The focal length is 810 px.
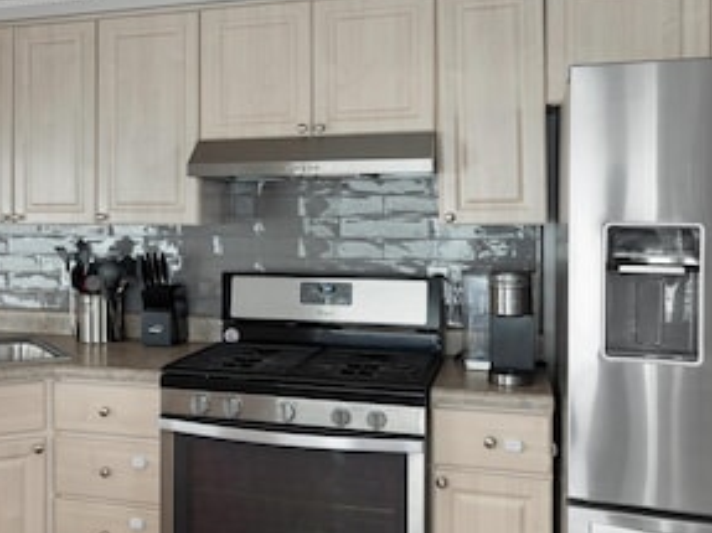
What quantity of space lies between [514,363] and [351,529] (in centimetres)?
69

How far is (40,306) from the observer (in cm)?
332

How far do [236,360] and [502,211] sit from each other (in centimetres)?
98

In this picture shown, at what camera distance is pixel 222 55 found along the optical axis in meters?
2.84

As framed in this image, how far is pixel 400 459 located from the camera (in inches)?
94.0

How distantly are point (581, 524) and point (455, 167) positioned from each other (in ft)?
3.70

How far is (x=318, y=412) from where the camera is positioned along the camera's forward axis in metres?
2.40

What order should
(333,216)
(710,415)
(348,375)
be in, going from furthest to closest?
(333,216)
(348,375)
(710,415)

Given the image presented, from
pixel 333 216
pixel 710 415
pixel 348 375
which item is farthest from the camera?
pixel 333 216

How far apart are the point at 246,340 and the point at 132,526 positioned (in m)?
0.80

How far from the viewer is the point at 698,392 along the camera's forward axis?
2115 mm

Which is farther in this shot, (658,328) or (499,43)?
(499,43)

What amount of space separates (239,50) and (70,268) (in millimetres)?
1133

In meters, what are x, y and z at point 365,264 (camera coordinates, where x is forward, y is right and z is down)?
(3.04, 0.02, -0.01)

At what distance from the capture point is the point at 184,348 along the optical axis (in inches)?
119

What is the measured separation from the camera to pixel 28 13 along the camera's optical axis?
116 inches

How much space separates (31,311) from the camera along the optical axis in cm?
332

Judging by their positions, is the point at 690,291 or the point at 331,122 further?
the point at 331,122

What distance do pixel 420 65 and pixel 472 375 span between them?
3.33 feet

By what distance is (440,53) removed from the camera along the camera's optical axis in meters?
2.73

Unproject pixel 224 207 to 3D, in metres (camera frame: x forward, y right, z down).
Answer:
(3.11, -0.51, -0.23)

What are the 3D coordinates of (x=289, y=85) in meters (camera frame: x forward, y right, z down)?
(2.81, -0.24, -0.63)
